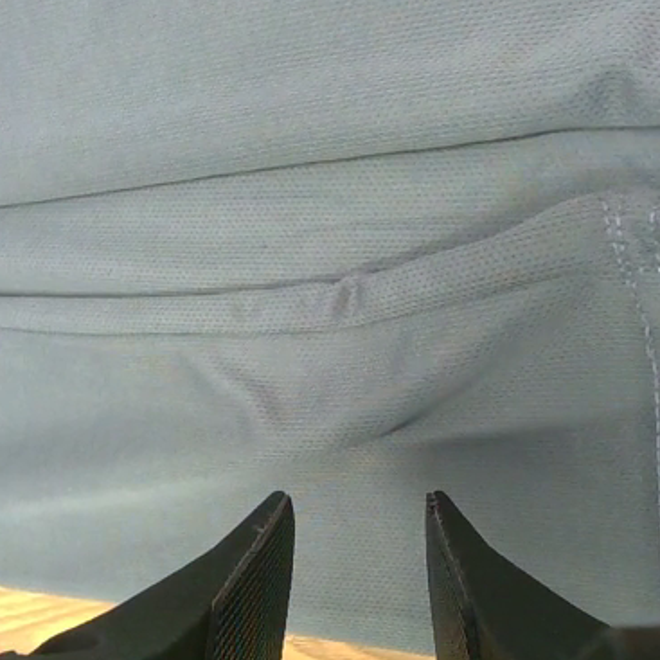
Input: Quick check: fingertips to the grey cloth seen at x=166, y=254, along the approach axis, how far? [meters]
Output: Roughly 0.073 m.
Input: what sideways move puts the gripper in line with the grey cloth? [meters]
Output: 0.051 m left.
